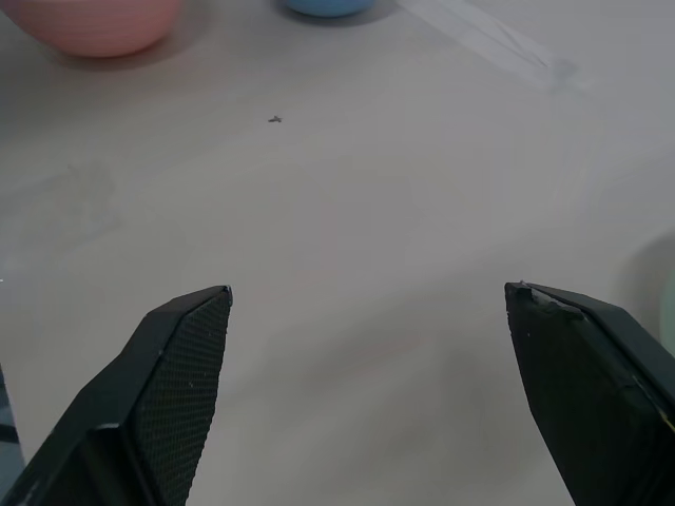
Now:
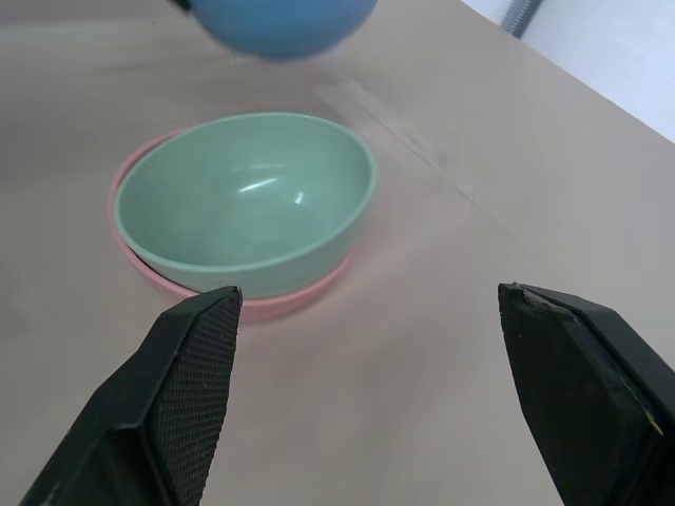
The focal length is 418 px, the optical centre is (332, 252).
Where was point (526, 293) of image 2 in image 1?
on the gripper
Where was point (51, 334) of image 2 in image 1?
[137, 238]
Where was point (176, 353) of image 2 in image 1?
on the gripper
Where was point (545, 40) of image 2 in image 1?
out of view
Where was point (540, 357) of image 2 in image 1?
on the gripper
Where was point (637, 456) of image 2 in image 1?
on the gripper
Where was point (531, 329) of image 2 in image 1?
on the gripper
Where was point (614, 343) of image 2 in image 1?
on the gripper
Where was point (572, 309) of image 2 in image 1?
on the gripper
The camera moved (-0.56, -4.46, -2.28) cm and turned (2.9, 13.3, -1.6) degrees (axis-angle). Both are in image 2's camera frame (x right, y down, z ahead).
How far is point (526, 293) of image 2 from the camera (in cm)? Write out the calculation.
In image 1: it moves with the camera, so can't triangulate
Depth ≈ 8.8 cm
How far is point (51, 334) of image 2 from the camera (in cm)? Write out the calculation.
In image 1: (137, 238)
Lens distortion: small
With the camera's turn undone = (137, 238) rotated by (-2.9, -13.3, 1.6) degrees = (2, 251)
Shift in y = 251 - 334 = -83 px
Pixels from centre = 251 - 252 = -1 px
Depth = (focal length × move down - pixels from centre × move ahead) / shift = (418 × (-4.46) - (-1) × (-2.28)) / (-83) = (-1864.28 - 2.28) / (-83) = -1866.56 / (-83) = 22.5 cm
